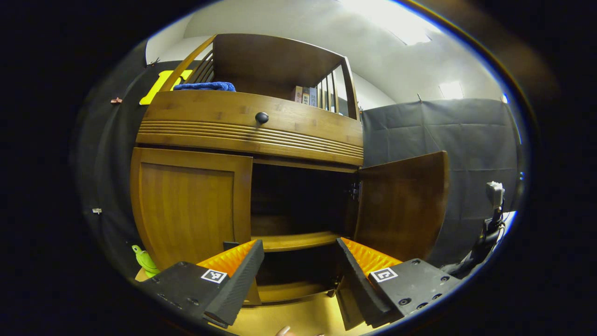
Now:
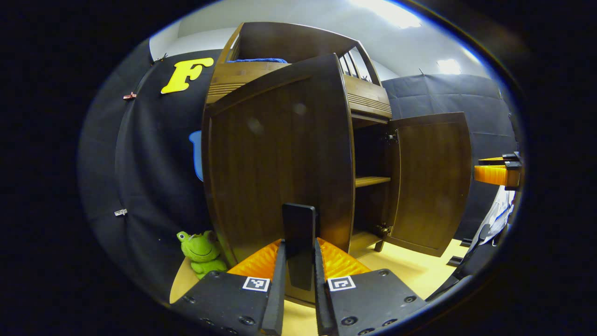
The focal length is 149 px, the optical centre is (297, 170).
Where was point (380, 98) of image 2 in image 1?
[349, 137]
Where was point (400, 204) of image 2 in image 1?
hidden
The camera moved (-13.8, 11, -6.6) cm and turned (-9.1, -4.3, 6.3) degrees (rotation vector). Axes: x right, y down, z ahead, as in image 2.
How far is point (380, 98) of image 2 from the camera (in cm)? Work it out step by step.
Match in image 1: (349, 137)
Lens distortion: too large to triangulate
Estimated depth ≈ 40.8 cm
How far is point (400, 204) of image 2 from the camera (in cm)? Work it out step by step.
Match in image 1: hidden, so can't triangulate
Estimated depth ≈ 41.2 cm
